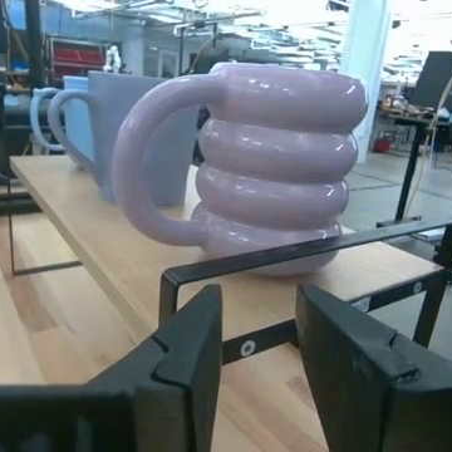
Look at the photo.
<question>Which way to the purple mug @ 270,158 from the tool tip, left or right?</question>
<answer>Right, as far as I can tell.</answer>
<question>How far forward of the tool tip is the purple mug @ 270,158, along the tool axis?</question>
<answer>About 4.0 in.</answer>
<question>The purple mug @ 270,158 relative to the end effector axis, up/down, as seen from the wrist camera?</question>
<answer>Around 0.7 in up, I think.</answer>
